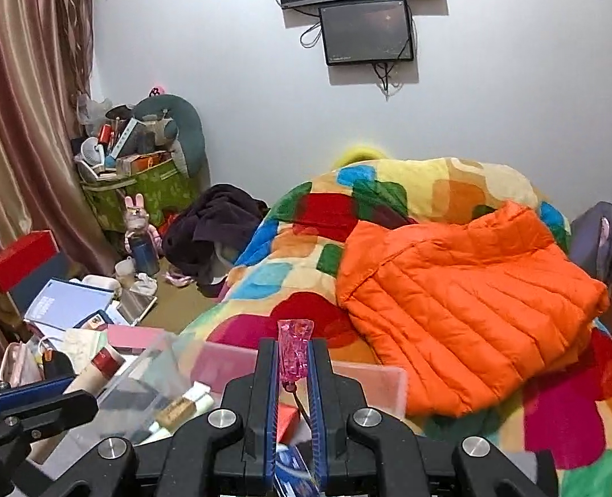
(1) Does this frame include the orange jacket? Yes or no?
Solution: Yes
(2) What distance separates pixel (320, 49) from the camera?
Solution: The camera is separated from pixel (320, 49) by 57.8 inches.
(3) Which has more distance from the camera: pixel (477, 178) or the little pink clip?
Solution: Given the little pink clip and pixel (477, 178), the farther one from the lens is pixel (477, 178).
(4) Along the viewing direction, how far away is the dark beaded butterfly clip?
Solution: I can't answer that: there isn't a dark beaded butterfly clip in the photo.
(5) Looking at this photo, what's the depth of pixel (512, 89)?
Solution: In camera coordinates, pixel (512, 89) has a depth of 50.2 inches.
